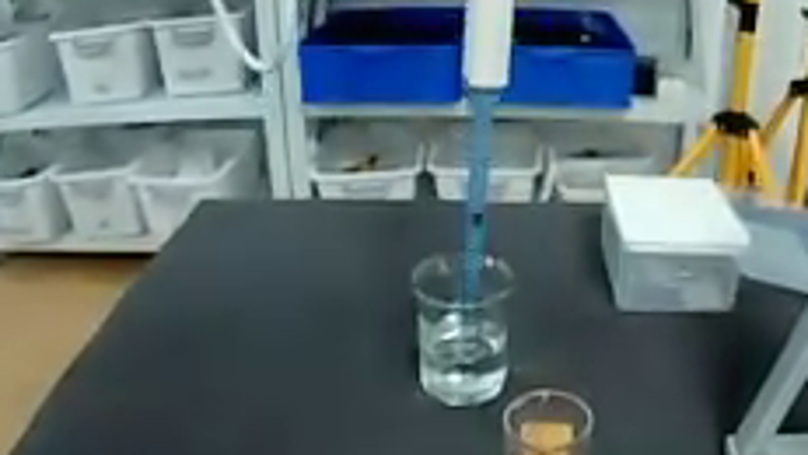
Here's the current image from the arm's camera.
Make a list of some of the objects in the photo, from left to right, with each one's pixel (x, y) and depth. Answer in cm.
white storage bin: [103, 64], 184.8 cm
white storage bin: [197, 57], 186.7 cm
white storage bin: [362, 162], 218.6 cm
glass beaker: [459, 323], 45.4 cm
white storage bin: [519, 162], 207.5 cm
blue plastic bin: [568, 57], 174.2 cm
white storage bin: [666, 243], 55.4 cm

